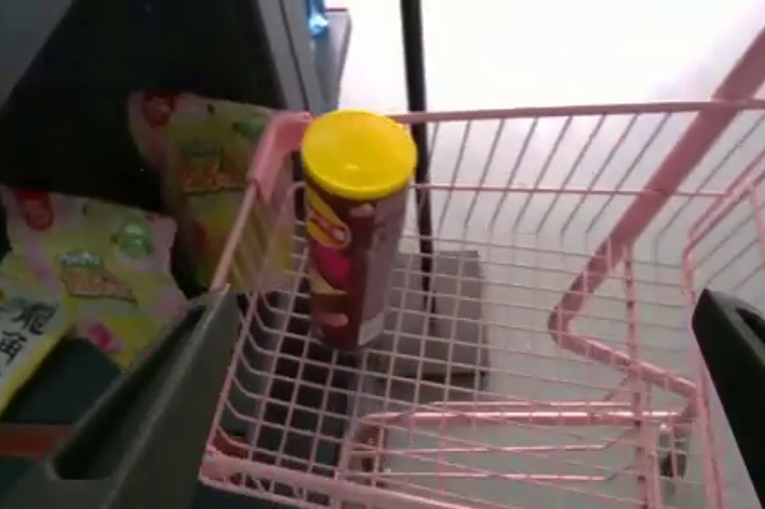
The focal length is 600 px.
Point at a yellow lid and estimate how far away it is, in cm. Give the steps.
Position in the image: (357, 144)
Edge pixels: (302, 154), (415, 154)
Size in the image = 415 − 302 = 113 px
Physical size ≈ 6.8 cm
Distance = focal length × physical size ÷ size in the image = 600 × 6.8 ÷ 113 = 36.1 cm
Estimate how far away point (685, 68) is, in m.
1.679
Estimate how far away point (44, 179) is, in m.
0.714
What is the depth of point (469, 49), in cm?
174.8
